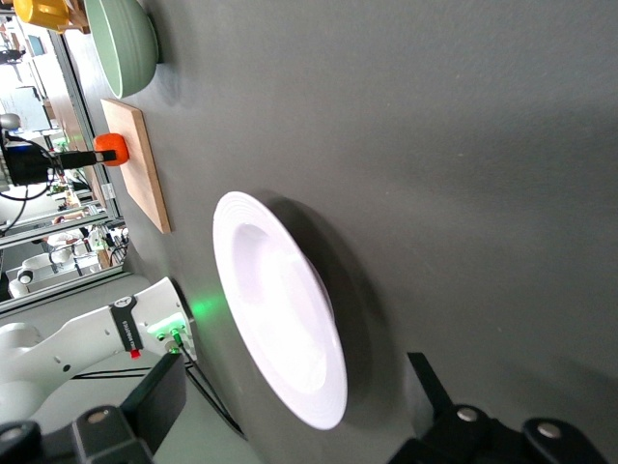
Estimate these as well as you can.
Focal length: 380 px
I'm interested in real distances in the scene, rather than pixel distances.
Euclidean the spot at pixel (221, 331)–the spot at pixel (525, 290) ... 57.0 centimetres
more remote of the spot at pixel (175, 61) and the spot at pixel (561, 222) ... the spot at pixel (175, 61)
the spot at pixel (552, 21) distance from viewpoint ... 12.7 centimetres
distance camera to the spot at pixel (79, 331) ... 79.0 centimetres
extra camera distance the spot at pixel (334, 34) compared to the spot at pixel (525, 290) ... 4.7 centimetres
the spot at pixel (221, 331) camera range ... 65.4 centimetres
direct distance the spot at pixel (552, 21)–the spot at pixel (175, 61) ... 40.5 centimetres
